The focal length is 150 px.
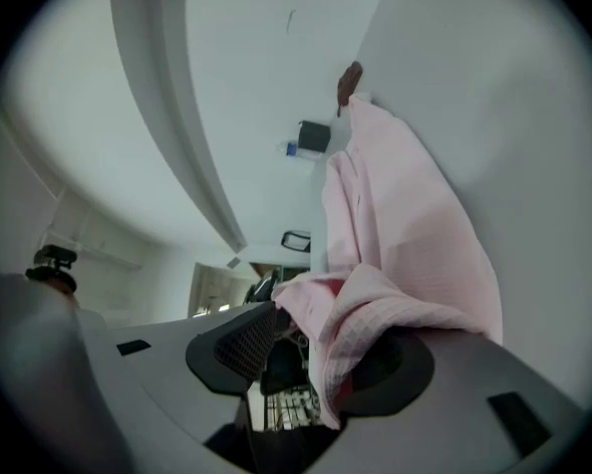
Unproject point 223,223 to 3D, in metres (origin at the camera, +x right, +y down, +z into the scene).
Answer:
(-0.713, -0.128, 1.408)

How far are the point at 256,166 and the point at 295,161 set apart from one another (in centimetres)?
21.6

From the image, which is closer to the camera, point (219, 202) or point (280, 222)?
point (219, 202)

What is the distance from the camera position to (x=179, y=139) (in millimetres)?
548

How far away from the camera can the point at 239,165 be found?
2.469 feet

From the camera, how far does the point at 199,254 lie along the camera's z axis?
2052 mm

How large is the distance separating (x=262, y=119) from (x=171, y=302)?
2.622 meters

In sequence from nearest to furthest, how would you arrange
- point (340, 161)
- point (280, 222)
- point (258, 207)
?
point (340, 161) → point (258, 207) → point (280, 222)

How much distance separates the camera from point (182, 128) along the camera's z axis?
19.86 inches

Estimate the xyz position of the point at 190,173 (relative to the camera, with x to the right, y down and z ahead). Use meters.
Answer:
(-0.606, -0.356, 0.728)

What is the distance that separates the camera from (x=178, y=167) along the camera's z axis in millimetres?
610

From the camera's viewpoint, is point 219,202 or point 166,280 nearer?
point 219,202

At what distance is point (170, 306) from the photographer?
5.945ft

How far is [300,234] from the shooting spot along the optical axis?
1614mm

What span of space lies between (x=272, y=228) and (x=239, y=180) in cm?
71.3

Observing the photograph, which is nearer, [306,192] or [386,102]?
[386,102]

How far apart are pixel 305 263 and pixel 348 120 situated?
6.503 feet

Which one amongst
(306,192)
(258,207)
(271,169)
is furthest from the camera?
(258,207)

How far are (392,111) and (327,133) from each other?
1.321ft

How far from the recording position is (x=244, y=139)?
1.971 feet

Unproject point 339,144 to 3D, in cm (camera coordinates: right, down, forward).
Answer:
(13.7, -29.3, 42.0)

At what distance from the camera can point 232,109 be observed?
46.7 cm

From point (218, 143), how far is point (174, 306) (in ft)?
7.877
